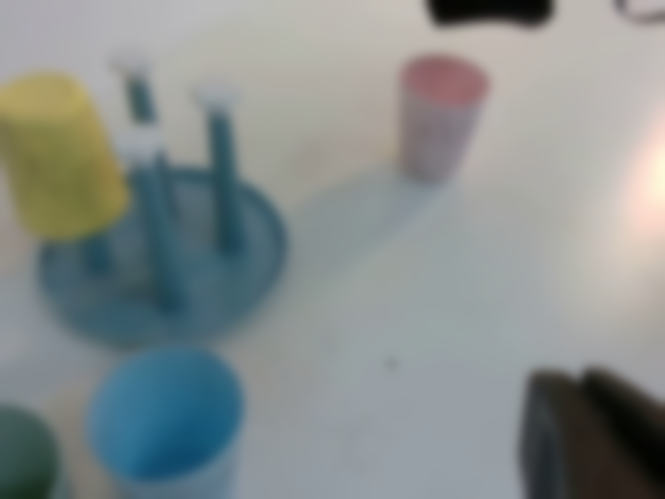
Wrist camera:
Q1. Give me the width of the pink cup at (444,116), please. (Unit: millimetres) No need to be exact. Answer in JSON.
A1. {"result_mm": 66}

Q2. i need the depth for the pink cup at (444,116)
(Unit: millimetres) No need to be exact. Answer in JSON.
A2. {"result_mm": 500}

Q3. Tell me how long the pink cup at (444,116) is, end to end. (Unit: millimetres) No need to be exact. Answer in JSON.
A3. {"result_mm": 105}

